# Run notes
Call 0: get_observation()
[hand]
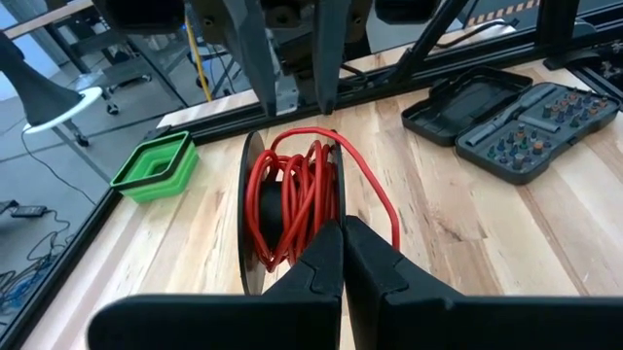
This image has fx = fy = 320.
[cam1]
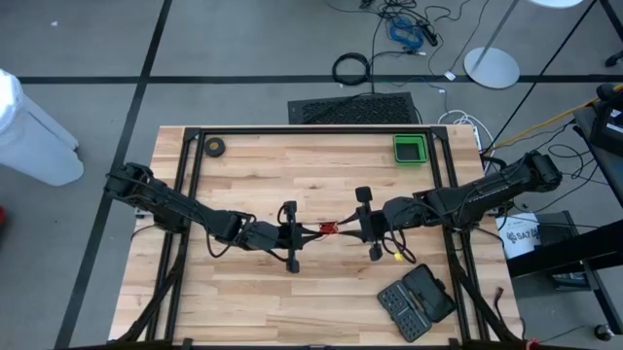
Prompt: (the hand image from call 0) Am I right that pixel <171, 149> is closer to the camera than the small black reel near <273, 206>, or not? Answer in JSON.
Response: {"estimate": false}

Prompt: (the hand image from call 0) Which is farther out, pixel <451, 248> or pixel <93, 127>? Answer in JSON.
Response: {"estimate": "pixel <93, 127>"}

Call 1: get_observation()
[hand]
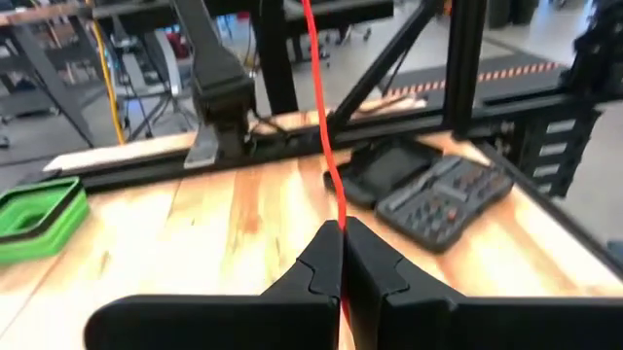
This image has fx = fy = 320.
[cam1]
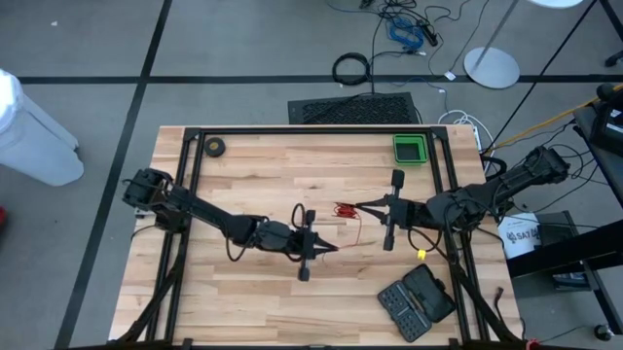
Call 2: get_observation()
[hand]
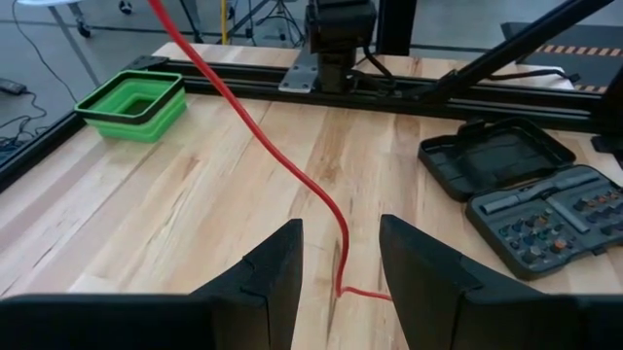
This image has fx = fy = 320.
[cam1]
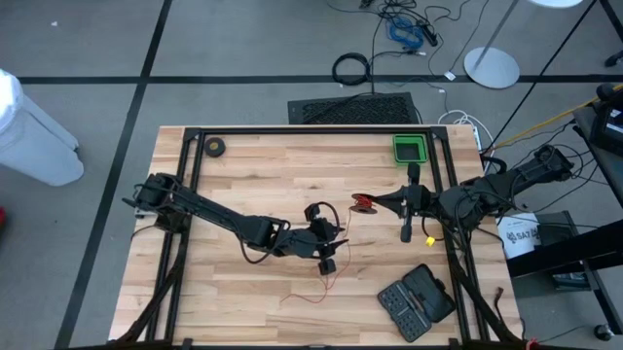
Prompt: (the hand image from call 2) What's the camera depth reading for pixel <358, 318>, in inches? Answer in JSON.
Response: {"estimate_in": 10.4}

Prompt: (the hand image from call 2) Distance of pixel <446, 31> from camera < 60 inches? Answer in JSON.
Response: {"estimate": false}

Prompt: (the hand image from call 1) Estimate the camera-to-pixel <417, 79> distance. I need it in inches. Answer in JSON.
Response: {"estimate_in": 104.3}

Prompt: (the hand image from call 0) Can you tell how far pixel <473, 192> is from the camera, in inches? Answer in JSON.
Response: {"estimate_in": 13.2}

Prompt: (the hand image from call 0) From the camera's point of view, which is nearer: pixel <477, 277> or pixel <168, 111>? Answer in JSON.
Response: {"estimate": "pixel <477, 277>"}

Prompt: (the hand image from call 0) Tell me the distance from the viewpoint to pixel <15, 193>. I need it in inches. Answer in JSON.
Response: {"estimate_in": 100.6}

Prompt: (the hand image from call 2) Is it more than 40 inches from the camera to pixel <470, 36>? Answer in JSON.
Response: {"estimate": true}

